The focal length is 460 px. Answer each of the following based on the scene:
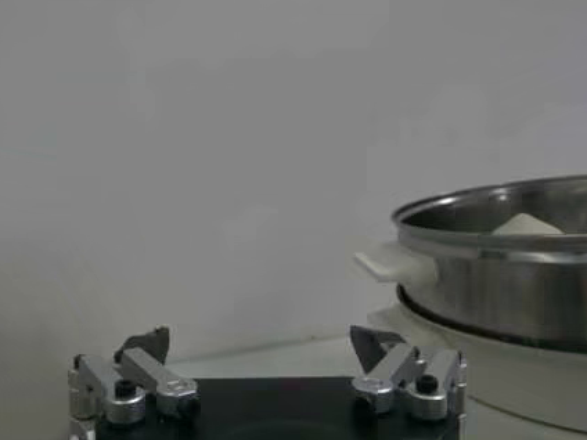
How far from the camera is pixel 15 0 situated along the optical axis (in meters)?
0.61

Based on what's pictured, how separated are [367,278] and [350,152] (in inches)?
7.76

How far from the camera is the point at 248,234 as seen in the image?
69.4 cm

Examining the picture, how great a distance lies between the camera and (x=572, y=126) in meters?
0.74

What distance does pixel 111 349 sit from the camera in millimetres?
691

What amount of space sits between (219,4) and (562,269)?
0.56 metres

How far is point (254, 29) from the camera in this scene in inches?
25.77

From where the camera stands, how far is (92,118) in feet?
2.10

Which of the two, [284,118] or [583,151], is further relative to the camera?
[583,151]

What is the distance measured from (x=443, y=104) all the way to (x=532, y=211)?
0.25 metres

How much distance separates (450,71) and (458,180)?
161 millimetres

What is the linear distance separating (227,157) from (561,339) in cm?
48.8

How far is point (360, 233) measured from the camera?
2.354ft

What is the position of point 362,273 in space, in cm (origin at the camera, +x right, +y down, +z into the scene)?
(10.4, 8.3, 72.6)

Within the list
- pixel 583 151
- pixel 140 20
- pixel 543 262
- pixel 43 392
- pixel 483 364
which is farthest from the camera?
pixel 583 151

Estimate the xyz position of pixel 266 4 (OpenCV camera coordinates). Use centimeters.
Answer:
(-4.0, -30.7, 65.2)

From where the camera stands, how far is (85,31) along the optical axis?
0.62 metres

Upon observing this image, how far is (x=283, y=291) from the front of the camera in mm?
714

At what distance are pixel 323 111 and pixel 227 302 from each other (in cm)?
32.4

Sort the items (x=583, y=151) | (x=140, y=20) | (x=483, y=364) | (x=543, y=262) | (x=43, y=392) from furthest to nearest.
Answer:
(x=583, y=151) > (x=43, y=392) > (x=140, y=20) > (x=483, y=364) > (x=543, y=262)

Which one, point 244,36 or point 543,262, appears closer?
point 543,262

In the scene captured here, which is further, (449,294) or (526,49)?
(526,49)

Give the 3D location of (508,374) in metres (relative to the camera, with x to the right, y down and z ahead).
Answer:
(0.145, 0.105, 0.326)
